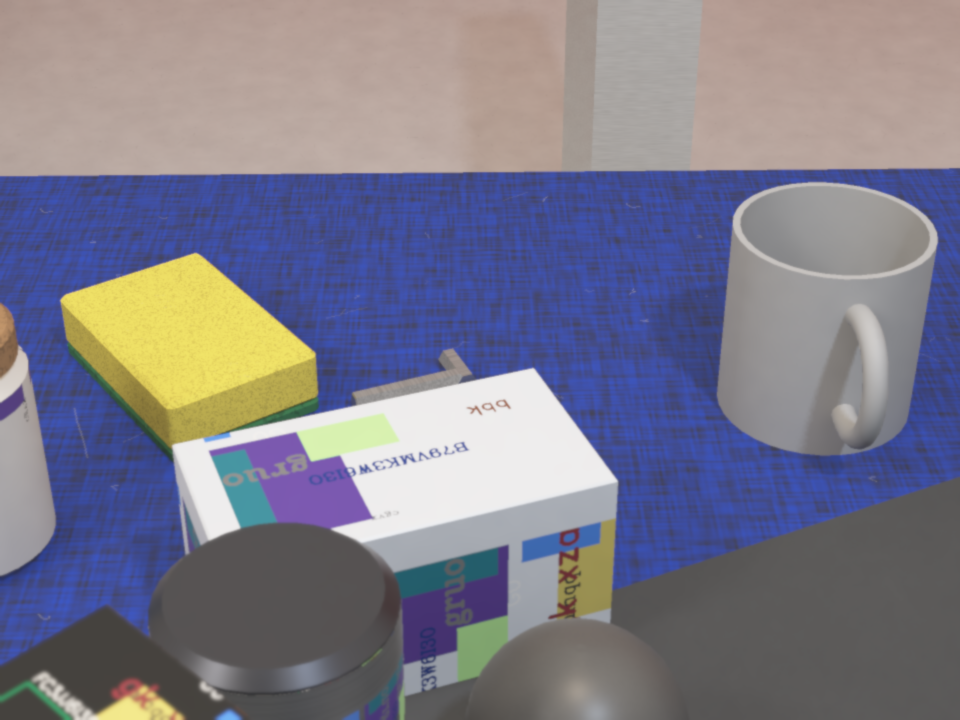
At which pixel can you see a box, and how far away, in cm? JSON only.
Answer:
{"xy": [435, 506], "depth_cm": 54.6}

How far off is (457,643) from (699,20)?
48.80 inches

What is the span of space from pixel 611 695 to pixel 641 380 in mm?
276

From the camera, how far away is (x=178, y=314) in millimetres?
734

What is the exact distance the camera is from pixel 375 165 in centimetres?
260.1

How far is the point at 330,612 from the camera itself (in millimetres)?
430

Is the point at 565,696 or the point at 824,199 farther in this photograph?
the point at 824,199

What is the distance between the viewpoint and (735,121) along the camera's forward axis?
2.73m

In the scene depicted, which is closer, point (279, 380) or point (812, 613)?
point (812, 613)

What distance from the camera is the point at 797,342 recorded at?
67.1 centimetres

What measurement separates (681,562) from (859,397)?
10.9 centimetres

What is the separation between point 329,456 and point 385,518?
40 millimetres

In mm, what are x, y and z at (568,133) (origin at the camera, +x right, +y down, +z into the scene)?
(113, -290, 2144)

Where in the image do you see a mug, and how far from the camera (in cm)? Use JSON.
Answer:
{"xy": [824, 318], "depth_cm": 66.2}

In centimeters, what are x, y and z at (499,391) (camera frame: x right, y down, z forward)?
(0.7, 1.1, 60.2)

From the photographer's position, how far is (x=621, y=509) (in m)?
0.67

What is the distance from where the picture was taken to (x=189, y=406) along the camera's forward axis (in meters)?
0.68

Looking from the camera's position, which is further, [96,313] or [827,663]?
[96,313]

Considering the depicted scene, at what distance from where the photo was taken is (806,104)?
2.79 meters
